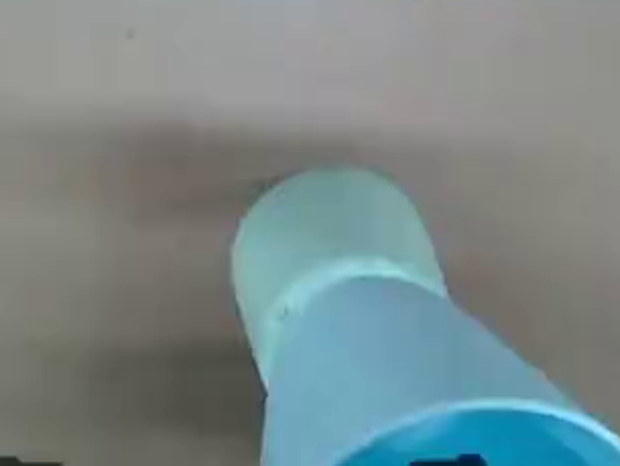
So how far away from us is the spot at x=141, y=351 in this picture? I'd say 297 mm.
distance camera the spot at x=251, y=173 Around 282 mm.
Depth estimate for the spot at x=127, y=340, please. Approximately 296 mm.
camera to the spot at x=11, y=88 distance pls It's roughly 268 mm from the lens.
Work out how far the spot at x=604, y=112 is from the camera's viewpoint. The spot at x=604, y=112 sits about 287 mm away.
